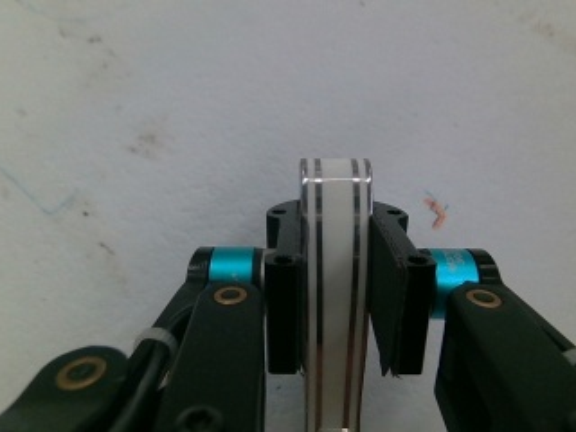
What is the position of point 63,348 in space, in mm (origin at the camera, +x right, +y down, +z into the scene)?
(-72, 42, 125)

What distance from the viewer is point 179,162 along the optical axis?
0.142 metres

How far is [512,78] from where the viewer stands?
0.483 feet

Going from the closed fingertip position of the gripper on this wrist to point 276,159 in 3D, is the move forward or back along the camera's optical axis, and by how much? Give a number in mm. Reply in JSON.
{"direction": "forward", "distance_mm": 29}

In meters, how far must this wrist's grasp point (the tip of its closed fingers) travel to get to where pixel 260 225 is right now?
0.031

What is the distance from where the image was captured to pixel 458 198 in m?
0.134

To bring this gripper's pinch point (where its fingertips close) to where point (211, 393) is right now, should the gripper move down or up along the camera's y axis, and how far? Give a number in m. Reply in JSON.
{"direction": "down", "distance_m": 0.016}

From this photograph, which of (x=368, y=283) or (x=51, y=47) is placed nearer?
(x=368, y=283)

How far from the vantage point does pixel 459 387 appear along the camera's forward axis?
0.067m

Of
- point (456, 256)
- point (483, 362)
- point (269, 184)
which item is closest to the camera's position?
point (483, 362)

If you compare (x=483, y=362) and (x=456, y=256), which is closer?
(x=483, y=362)

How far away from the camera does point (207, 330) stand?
6.1 centimetres

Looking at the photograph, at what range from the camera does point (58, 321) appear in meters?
0.127

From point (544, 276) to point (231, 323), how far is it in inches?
4.40

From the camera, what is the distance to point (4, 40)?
16.2 centimetres

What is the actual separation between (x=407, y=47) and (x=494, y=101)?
0.129 ft

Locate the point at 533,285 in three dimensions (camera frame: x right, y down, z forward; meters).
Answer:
(0.080, 0.023, 0.125)

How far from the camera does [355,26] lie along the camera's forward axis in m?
0.157

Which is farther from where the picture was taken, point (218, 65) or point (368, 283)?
point (218, 65)

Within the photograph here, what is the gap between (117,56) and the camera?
15.7cm

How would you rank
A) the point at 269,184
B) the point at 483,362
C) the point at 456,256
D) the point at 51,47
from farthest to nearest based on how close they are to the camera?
the point at 51,47 → the point at 269,184 → the point at 456,256 → the point at 483,362

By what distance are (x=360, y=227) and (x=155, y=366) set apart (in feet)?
0.158

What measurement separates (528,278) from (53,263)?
0.159 meters

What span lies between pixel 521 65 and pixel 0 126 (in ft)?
0.663

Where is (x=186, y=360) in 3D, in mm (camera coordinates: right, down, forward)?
(-14, 20, 55)

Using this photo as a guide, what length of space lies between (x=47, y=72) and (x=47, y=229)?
66mm

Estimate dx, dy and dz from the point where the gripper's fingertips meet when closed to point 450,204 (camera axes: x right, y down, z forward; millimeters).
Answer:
(44, -10, 21)
